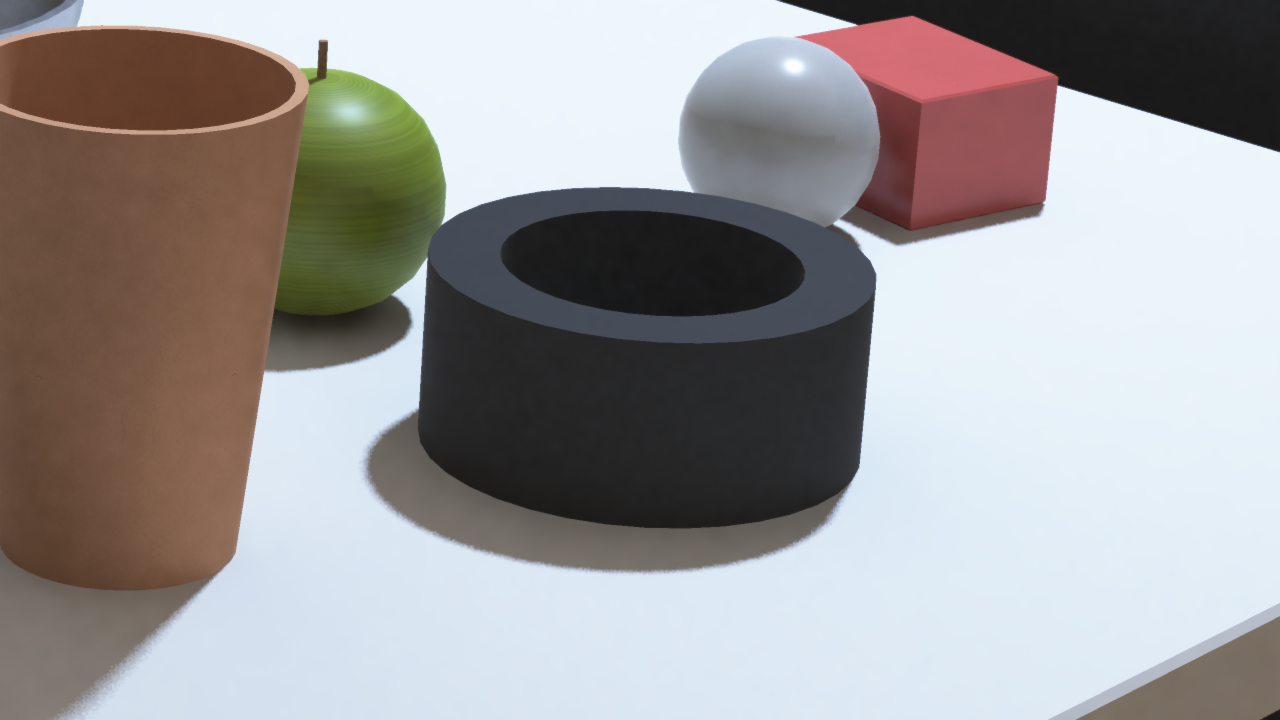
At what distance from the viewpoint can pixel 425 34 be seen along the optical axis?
1.552 meters

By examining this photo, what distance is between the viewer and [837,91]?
4.494 ft

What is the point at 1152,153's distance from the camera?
1.491m

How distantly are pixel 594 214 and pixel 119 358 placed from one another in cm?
18.7

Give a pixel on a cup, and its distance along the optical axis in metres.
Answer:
[136,294], 1.105 metres

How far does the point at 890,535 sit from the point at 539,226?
126mm

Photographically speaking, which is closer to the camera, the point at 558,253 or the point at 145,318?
the point at 145,318

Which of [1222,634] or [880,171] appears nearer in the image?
[1222,634]

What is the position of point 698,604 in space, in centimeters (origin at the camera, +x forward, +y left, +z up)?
(115.5, -1.4, -5.7)

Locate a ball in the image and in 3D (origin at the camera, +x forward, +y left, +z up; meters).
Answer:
(781, 129), at (1.362, -0.039, 0.063)

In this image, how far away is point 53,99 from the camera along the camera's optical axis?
115.5 cm

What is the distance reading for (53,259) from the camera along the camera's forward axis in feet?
3.622

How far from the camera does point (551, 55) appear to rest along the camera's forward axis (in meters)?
1.541

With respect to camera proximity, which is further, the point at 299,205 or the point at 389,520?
the point at 299,205

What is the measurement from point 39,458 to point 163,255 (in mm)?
61

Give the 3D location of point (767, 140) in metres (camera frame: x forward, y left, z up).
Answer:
(1.362, -0.035, 0.060)

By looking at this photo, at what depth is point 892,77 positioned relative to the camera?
1.413 m

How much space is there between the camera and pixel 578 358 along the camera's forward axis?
3.880ft
